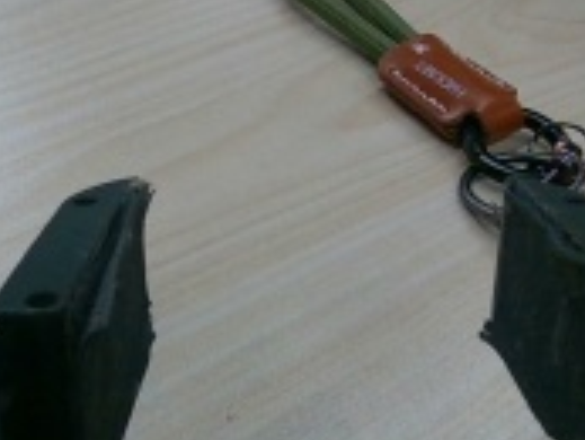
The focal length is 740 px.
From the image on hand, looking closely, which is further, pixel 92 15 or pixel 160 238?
pixel 92 15

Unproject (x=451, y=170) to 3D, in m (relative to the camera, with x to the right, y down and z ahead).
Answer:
(0.040, -0.013, 0.187)

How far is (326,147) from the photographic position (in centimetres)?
19.1

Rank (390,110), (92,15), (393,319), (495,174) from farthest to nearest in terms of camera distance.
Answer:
(92,15)
(390,110)
(495,174)
(393,319)

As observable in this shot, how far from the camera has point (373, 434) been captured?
13.5 centimetres

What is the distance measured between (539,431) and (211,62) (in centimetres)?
13.6

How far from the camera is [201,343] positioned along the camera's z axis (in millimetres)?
147

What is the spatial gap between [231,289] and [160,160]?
4.6cm

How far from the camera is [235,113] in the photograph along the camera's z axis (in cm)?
20.0

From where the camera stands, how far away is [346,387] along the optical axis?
0.142 meters

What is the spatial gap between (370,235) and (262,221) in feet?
0.082

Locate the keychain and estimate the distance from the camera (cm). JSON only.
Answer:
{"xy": [441, 86], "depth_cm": 19.3}

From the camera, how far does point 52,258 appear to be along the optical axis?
7.7 centimetres

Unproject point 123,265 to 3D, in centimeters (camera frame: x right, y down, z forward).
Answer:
(-2.0, 0.5, 8.4)

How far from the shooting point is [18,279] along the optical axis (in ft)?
0.242

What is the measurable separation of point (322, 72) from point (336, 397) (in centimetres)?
10.7

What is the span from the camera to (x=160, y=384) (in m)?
0.141

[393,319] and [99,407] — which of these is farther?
[393,319]
